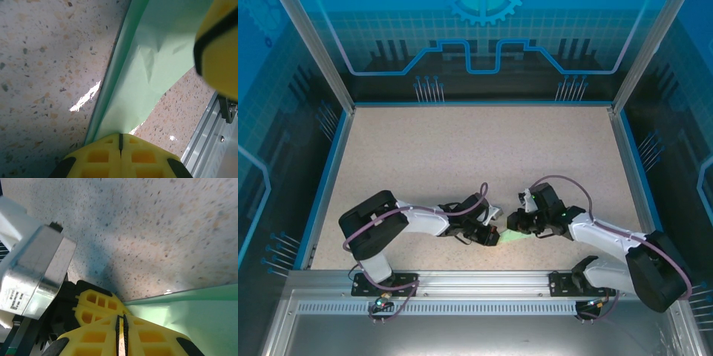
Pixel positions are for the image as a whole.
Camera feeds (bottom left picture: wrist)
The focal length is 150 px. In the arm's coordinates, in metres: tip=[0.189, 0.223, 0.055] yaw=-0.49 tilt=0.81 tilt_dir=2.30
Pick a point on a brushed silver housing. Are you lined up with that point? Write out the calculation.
Brushed silver housing: pixel (33, 274)
Going straight down, the gripper lands at: (161, 299)
Gap right in the picture ≈ -0.014 m
Gap up in the picture ≈ 0.037 m
Picture right, in the arm's axes = (cos(yaw), sin(yaw)) = (cos(-0.49), sin(-0.49)) = (0.882, -0.471)
Picture up, in the arm's axes = (-sin(yaw), cos(yaw)) = (0.471, 0.882)
Move = gap right * picture right + gap up * picture up = -0.014 * (0.882, -0.471) + 0.037 * (0.471, 0.882) = (0.005, 0.039) m
Target = tip + move = (0.189, 0.223) + (0.005, 0.039) = (0.194, 0.262) m
Length of the move = sqrt(0.005^2 + 0.039^2) = 0.039 m
Lined up (within 0.02 m)? 0.039 >= 0.02, so no
